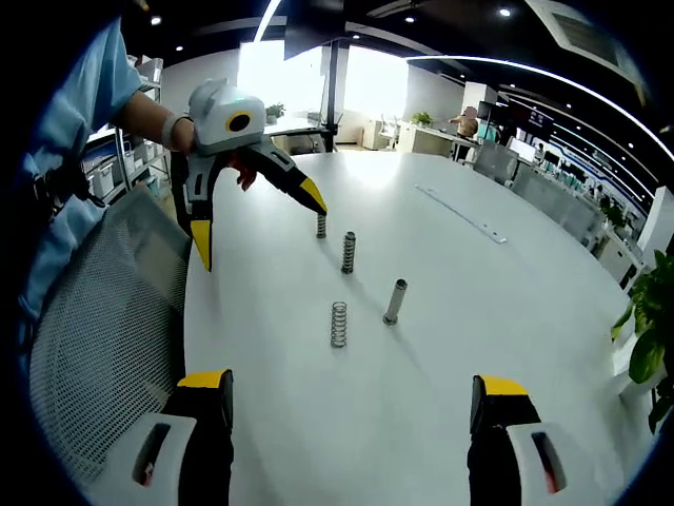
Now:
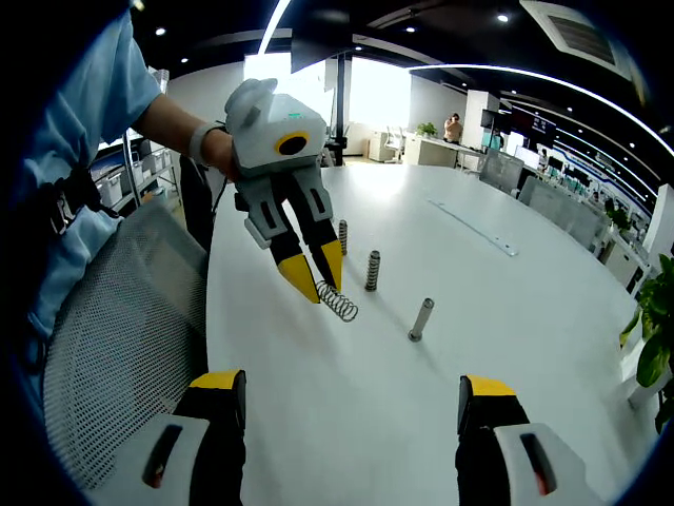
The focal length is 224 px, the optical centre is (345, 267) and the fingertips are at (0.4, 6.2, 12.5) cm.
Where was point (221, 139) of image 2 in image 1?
[187, 127]
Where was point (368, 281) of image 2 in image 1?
[344, 264]
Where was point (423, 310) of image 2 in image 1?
[396, 292]
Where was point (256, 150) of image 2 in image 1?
[211, 129]
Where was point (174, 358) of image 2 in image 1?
[154, 340]
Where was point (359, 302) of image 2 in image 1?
[335, 284]
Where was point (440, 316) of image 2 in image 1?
[419, 302]
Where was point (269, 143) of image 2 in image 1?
[221, 122]
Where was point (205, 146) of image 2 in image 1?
[175, 133]
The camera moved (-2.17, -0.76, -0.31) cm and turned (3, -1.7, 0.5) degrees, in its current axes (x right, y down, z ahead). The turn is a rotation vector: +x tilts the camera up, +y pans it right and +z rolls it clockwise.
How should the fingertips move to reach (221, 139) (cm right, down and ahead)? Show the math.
Same point in image 1: (187, 127)
Lens distortion: too large to triangulate
Estimated depth ~ 17.7 cm
Right of the camera ~ -12.8 cm
Down from the camera ~ -13.2 cm
From the fingertips = (right, down, depth) - fingertips = (-12.8, -13.2, 17.7) - (0.4, 6.2, 12.5) = (-13.2, -19.4, 5.2) cm
Is that point where the fingertips would close? no
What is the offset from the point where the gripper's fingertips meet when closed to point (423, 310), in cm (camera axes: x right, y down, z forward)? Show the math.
Same point in image 1: (396, 292)
Lens distortion: too large to triangulate
Estimated depth ~ 21.3 cm
Right of the camera ~ 7.8 cm
Down from the camera ~ 4.3 cm
From the fingertips = (right, down, depth) - fingertips = (7.8, 4.3, 21.3) - (0.4, 6.2, 12.5) = (7.4, -1.9, 8.8) cm
Is that point where the fingertips would close? no
